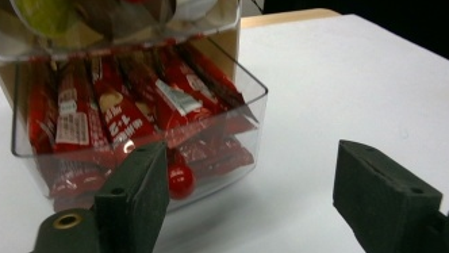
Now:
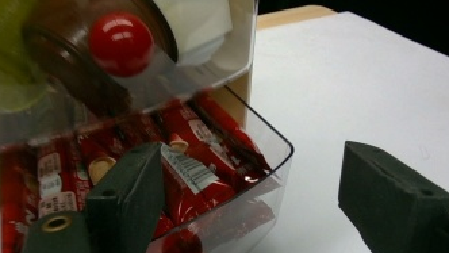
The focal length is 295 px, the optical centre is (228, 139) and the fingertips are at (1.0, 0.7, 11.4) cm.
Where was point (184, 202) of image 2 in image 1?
[173, 119]
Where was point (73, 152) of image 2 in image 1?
[88, 91]
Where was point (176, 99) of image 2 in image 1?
[172, 38]
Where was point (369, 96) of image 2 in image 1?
[361, 85]
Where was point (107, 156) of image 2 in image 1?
[115, 91]
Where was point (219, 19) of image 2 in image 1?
out of view
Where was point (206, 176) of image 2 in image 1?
[192, 103]
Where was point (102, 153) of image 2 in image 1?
[111, 89]
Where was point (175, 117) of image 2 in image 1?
[175, 71]
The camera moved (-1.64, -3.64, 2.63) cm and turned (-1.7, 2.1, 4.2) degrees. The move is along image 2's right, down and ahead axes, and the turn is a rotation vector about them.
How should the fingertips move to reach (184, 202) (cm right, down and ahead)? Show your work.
In image 1: (173, 119)
Lens distortion: small
With the camera's turn undone = (173, 119) rotated by (1.7, -2.1, -4.2) degrees = (160, 115)
Disparity in y = 115 - 202 = -87 px
Pixels from centre = 115 - 139 = -24 px
Depth = (focal length · move down - pixels from centre · move ahead) / disparity = (295 · (-3.64) - (-24) · 2.63) / (-87) = (-1073.8 - (-63.12)) / (-87) = -1010.68 / (-87) = 11.6 cm
Right of the camera = (x - centre x) · depth / focal length = (184 - 228) · 11.6 / 295 = -1.7 cm
Down from the camera = (y - centre y) · depth / focal length = (202 - 139) · 11.6 / 295 = 2.5 cm
Offset = (right, down, depth) - fingertips = (-1.7, 2.5, 11.6) - (1.0, 0.7, 11.4) = (-2.7, 1.8, 0.2) cm
Between the fingers? maybe
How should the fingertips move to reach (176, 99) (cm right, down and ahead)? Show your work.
In image 1: (172, 38)
Lens distortion: small
With the camera's turn undone = (172, 38) rotated by (1.7, -2.1, -4.2) degrees = (152, 32)
Disparity in y = 32 - 99 = -67 px
Pixels from centre = 32 - 139 = -107 px
Depth = (focal length · move down - pixels from centre · move ahead) / disparity = (295 · (-3.64) - (-107) · 2.63) / (-67) = (-1073.8 - (-281.41)) / (-67) = -792.39 / (-67) = 11.8 cm
Right of the camera = (x - centre x) · depth / focal length = (176 - 228) · 11.8 / 295 = -2.1 cm
Down from the camera = (y - centre y) · depth / focal length = (99 - 139) · 11.8 / 295 = -1.6 cm
Offset = (right, down, depth) - fingertips = (-2.1, -1.6, 11.8) - (1.0, 0.7, 11.4) = (-3.1, -2.3, 0.4) cm
Between the fingers? no
